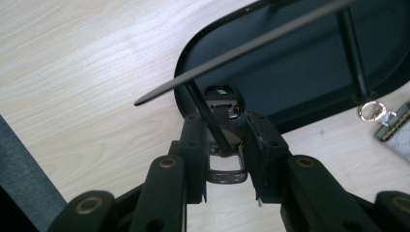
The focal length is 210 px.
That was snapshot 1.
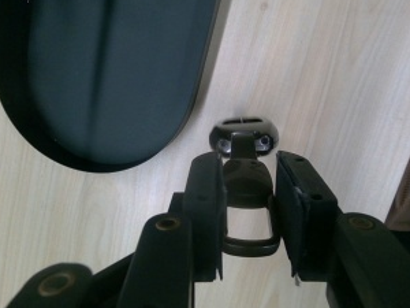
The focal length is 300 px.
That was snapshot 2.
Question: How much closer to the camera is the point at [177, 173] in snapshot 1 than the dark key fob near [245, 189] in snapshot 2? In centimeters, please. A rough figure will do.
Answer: 5

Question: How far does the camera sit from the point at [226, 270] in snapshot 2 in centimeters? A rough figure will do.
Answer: 27

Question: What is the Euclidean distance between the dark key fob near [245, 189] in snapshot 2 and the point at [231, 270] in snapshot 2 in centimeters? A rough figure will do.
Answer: 18

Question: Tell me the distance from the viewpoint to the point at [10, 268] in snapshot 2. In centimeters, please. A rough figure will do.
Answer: 29

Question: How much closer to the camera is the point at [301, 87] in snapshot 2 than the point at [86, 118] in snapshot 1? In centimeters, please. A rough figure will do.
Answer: 5

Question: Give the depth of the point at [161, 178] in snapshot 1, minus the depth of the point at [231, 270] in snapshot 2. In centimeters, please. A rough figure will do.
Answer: -21

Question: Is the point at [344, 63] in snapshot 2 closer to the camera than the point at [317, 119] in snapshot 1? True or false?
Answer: True

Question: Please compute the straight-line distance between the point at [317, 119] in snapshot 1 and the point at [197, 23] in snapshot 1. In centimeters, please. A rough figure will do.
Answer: 19

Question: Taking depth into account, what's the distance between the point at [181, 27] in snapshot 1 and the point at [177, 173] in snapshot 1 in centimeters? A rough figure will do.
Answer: 22

